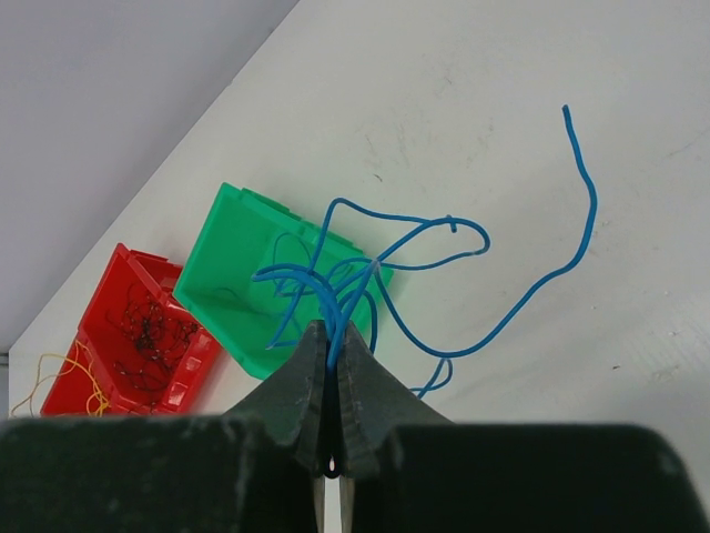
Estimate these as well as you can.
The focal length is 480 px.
Input: Depth of the point at (414,288) from the viewer? Roughly is fine.
Output: About 386 millimetres.
Input: Judging by depth only, is the point at (683,110) nearer to the viewer than the point at (465,198)? Reply YES or NO.
Output: YES
Input: Quick check: how far is the point at (414,288) from the point at (379,313)? Roughly is fine.
Output: Looks like 37 millimetres.
Input: what is distance of the point at (669,474) to the camera
Roughly is fine.
Output: Roughly 32 millimetres from the viewpoint.
Input: Is the point at (93,283) or is the point at (60,98) the farther one from the camera?
Output: I think the point at (93,283).
Input: The point at (379,313) — depth? Roughly is fine.
Output: Maybe 400 millimetres.
Input: Length of the straight line joining the point at (669,474) and the point at (93,283)? Roughly is fine.
Output: Approximately 830 millimetres.
